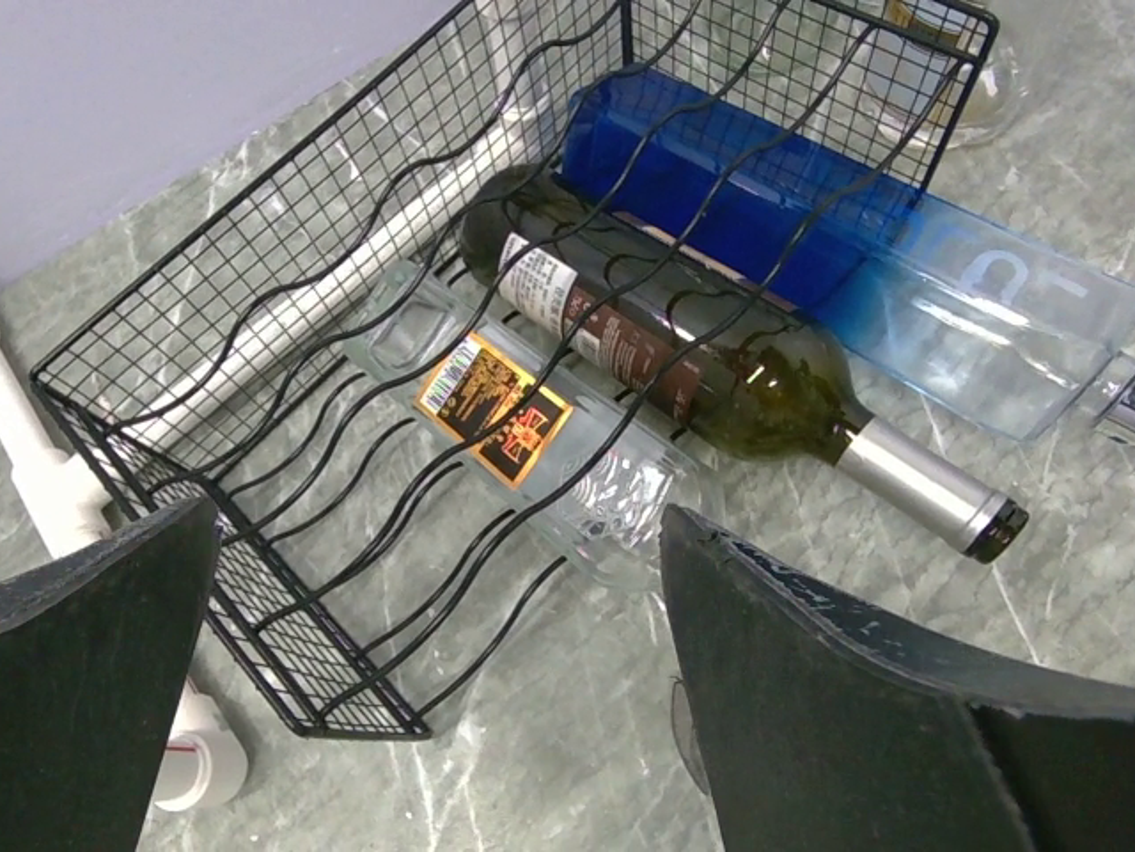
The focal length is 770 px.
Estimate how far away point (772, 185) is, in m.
0.365
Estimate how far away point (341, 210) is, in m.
0.519
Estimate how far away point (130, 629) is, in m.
0.111
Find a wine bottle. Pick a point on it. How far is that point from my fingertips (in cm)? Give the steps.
Where the fingertips would meet: pixel (436, 521), depth ≈ 14.9 cm
Wine bottle: pixel (759, 394), depth ≈ 33.2 cm
Forward = object depth − fingertip depth = 33.2 − 14.9 = 18.3 cm
Right of the fingertips ≈ 13.3 cm
Down from the fingertips ≈ -3.3 cm
Total distance = √(forward² + right² + down²) = √(18.3² + 13.3² + (-3.3)²) = 22.9 cm
